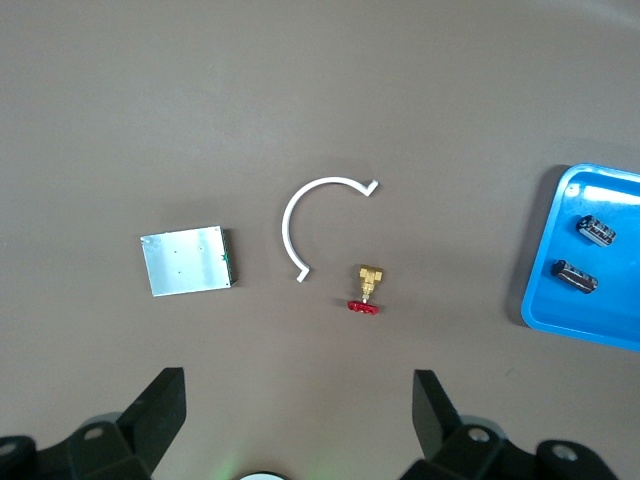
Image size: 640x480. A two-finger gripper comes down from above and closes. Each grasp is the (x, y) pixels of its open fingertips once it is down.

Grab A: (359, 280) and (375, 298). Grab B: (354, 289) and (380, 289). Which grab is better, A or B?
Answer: B

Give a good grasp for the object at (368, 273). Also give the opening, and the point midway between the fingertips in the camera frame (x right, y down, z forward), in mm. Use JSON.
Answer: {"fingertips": [[355, 286], [378, 288]], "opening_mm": 37, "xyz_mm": [71, 71, 630]}

